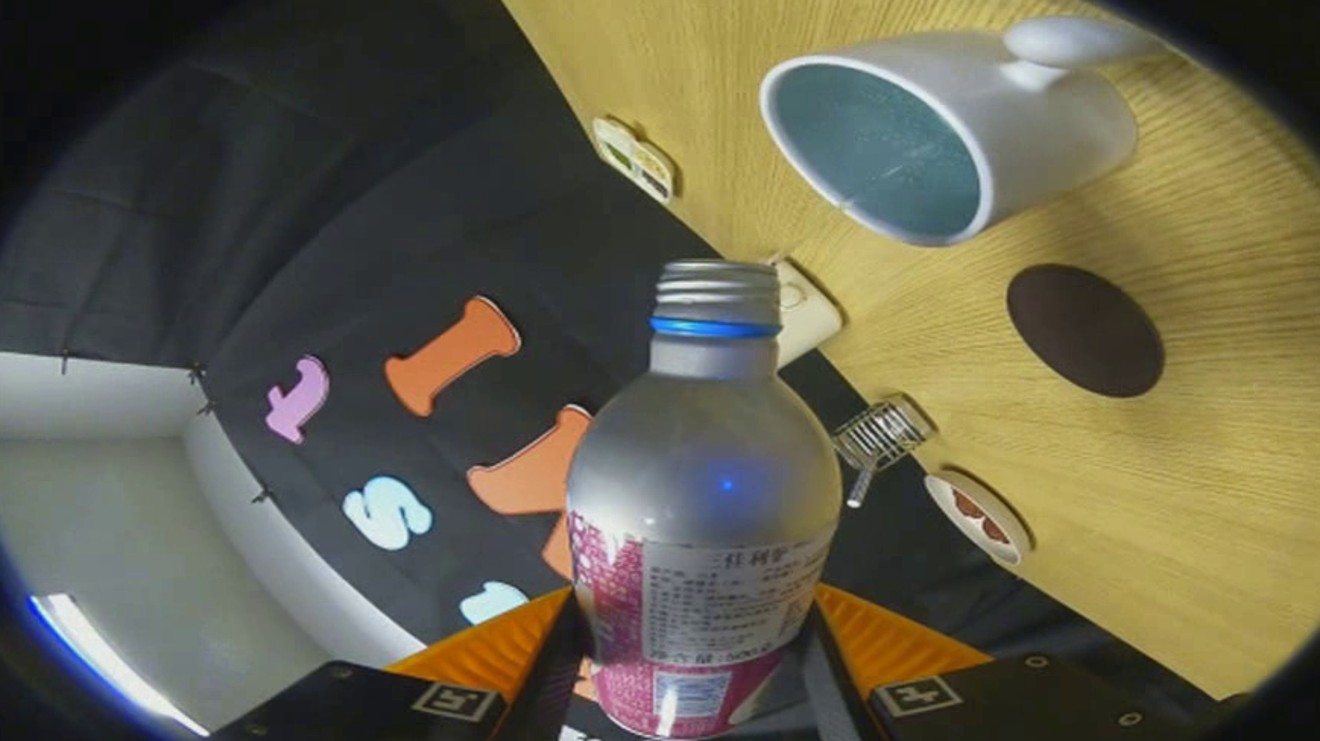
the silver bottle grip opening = 61 mm
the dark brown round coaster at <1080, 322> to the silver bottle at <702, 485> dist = 248 mm
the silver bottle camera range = 96 mm
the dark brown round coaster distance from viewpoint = 196 mm
